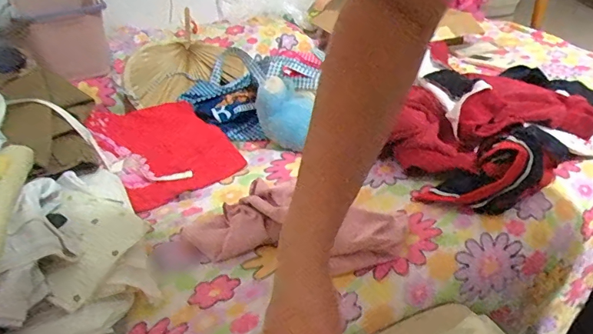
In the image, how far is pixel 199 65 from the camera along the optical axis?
43.33 inches

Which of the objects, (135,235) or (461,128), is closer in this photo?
(135,235)

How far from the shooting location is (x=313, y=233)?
13.11 inches

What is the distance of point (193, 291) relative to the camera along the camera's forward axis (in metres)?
0.584

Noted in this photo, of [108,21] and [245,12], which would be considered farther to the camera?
[245,12]

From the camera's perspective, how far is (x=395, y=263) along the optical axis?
1.964 feet

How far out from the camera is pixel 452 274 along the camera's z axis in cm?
60.1

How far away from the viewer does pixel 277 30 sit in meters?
1.254

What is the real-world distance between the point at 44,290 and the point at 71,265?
0.041 m

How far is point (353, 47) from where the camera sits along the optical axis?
0.327m

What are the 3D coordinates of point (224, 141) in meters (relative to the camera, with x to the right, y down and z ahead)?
(-0.154, -0.055, 0.924)

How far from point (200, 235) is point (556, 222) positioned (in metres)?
0.552

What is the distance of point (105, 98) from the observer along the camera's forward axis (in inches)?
40.39

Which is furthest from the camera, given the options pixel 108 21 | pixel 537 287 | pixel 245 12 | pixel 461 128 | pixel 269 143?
pixel 245 12

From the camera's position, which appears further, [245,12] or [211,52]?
[245,12]

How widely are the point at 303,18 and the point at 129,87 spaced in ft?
2.012

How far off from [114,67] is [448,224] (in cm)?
83.5

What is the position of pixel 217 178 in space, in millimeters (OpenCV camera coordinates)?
(-149, 23, 818)

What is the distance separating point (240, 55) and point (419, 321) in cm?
76.2

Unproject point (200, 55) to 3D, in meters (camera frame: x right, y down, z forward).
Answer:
(-0.245, -0.285, 1.108)

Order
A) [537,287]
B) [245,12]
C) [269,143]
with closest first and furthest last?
[537,287] → [269,143] → [245,12]

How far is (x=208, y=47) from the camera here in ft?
3.706

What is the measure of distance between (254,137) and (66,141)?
14.64 inches
